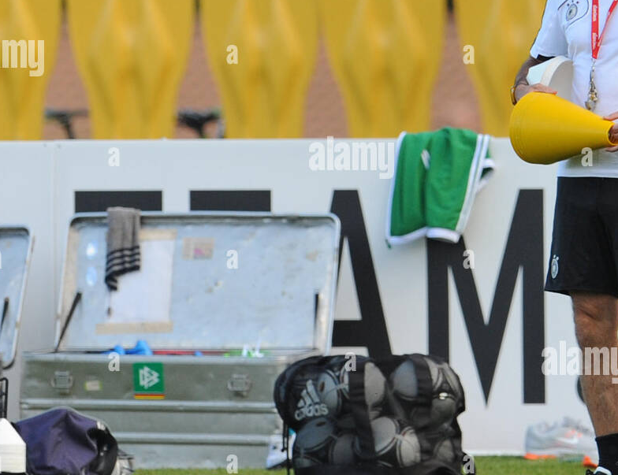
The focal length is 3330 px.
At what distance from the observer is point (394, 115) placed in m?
20.1

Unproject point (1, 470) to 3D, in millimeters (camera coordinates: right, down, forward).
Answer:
(-1142, 865, 12364)

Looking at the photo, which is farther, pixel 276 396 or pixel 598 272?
pixel 276 396

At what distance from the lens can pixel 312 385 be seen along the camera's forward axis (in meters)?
13.3

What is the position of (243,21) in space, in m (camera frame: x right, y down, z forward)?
(-0.40, -1.31, 20.10)

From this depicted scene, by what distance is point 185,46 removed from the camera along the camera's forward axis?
66.2 ft

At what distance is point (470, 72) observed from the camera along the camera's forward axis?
1938 cm

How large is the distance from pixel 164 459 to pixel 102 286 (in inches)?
60.2

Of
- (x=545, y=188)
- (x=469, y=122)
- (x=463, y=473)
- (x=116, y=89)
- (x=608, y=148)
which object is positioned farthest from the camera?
(x=469, y=122)

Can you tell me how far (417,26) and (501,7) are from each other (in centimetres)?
53

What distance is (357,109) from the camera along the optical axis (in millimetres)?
20161

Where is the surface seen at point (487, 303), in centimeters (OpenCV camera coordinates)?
(85, 31, 1581)

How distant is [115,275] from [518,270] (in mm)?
1929

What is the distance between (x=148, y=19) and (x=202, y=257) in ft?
13.6

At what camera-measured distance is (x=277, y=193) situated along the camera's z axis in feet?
53.2

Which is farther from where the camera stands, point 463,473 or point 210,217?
point 210,217

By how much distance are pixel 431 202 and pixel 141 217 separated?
1464 mm

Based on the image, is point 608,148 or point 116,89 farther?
point 116,89

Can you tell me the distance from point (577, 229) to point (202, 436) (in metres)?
4.75

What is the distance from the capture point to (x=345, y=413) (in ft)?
42.8

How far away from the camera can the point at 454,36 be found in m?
44.7

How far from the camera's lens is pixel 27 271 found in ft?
51.8

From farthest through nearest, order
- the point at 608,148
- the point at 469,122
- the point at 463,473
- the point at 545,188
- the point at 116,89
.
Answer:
the point at 469,122
the point at 116,89
the point at 545,188
the point at 463,473
the point at 608,148
